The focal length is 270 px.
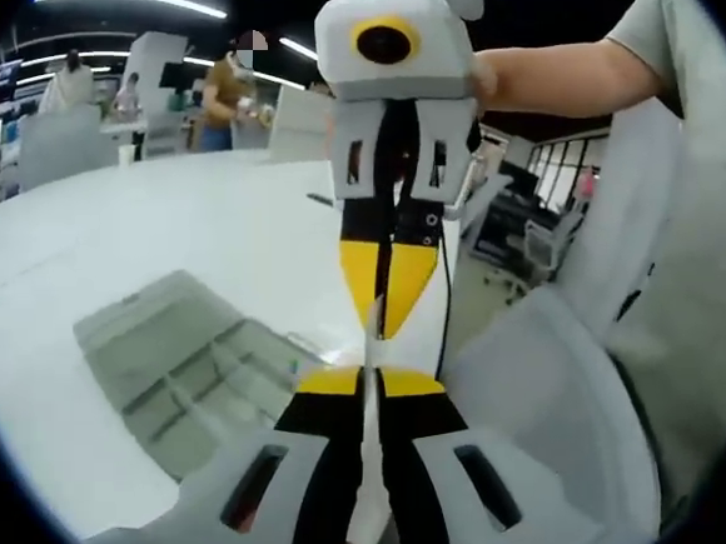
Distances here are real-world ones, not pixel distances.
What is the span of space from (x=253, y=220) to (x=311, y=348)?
35.3 centimetres

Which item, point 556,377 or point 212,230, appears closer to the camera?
point 556,377

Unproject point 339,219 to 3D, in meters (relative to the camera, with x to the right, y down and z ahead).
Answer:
(-0.058, -0.132, 0.658)

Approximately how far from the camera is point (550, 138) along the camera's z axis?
4015 mm

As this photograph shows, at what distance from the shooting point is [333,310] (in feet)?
1.170

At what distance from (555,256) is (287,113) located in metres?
2.435

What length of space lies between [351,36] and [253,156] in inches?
49.42

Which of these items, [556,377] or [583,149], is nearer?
[556,377]

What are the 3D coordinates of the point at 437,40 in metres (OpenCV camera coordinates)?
(0.031, -0.094, 0.074)

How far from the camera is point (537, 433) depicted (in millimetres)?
161

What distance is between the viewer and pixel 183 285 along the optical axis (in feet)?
0.842

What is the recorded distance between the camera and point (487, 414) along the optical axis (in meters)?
0.207

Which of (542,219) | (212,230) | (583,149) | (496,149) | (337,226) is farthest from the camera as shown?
(496,149)

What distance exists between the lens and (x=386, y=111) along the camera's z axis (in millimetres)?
127

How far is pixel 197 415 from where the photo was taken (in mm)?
172

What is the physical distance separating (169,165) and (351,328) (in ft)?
3.006

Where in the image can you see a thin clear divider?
[372,402]

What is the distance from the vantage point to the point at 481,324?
1.883m
